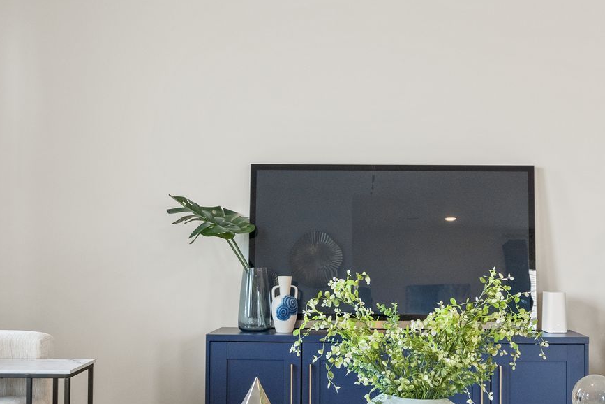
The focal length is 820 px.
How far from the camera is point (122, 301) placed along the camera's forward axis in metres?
4.49

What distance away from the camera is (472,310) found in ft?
6.76

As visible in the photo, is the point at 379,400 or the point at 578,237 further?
the point at 578,237

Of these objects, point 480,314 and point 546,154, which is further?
point 546,154

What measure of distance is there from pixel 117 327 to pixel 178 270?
45 cm

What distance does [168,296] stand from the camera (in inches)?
176

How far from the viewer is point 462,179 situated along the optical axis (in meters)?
4.35

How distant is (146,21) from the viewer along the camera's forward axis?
15.1ft

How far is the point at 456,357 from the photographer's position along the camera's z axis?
2.02 m

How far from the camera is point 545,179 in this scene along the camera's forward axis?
4.36 meters

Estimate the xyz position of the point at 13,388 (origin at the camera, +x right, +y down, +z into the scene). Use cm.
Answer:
(-110, 72, 319)

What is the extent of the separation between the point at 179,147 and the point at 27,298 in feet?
3.80

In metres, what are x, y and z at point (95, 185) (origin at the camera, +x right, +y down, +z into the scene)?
(-1.11, -0.08, 4.55)

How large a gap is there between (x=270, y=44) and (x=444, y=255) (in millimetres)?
1469

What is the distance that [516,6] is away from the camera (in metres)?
4.46

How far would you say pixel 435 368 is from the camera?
203 centimetres

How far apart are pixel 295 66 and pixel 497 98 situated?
43.4 inches

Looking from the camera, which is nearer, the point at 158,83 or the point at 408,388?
the point at 408,388

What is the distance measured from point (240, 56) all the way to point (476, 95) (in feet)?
4.22

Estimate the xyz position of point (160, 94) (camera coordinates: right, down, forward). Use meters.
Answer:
(-0.76, -0.57, 4.56)

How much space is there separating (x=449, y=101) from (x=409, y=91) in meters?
0.22
